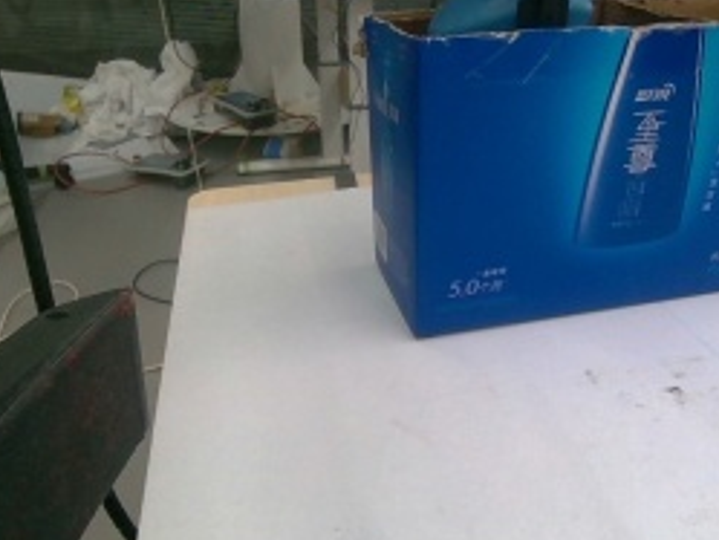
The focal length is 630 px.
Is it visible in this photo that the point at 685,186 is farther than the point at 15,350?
Yes

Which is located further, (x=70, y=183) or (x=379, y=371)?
(x=70, y=183)

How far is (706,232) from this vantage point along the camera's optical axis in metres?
0.40

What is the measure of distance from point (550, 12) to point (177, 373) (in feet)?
1.07

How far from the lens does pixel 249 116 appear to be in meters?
2.87

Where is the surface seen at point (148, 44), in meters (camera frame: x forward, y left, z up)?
(3.099, 1.023, 1.097)

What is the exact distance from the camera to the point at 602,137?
0.36m

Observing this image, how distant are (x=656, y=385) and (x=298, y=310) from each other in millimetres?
238

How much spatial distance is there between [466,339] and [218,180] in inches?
97.59

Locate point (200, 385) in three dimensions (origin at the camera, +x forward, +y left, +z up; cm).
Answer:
(38.6, 9.6, -7.0)

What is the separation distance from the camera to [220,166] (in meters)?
2.89

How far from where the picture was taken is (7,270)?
2218mm

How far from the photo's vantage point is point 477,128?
343mm

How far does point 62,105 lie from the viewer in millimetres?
3106

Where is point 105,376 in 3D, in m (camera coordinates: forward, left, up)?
(0.081, 0.032, -0.014)

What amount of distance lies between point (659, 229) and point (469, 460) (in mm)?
199

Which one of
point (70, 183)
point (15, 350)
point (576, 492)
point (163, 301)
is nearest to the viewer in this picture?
point (15, 350)

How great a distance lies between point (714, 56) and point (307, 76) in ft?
8.43

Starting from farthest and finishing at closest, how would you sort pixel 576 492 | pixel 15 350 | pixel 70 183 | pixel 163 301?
pixel 70 183, pixel 163 301, pixel 576 492, pixel 15 350

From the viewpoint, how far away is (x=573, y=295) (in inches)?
15.97

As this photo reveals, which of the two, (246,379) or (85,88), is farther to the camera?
(85,88)

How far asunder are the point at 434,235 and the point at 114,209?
2.47m

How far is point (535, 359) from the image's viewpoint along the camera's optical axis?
37.6cm
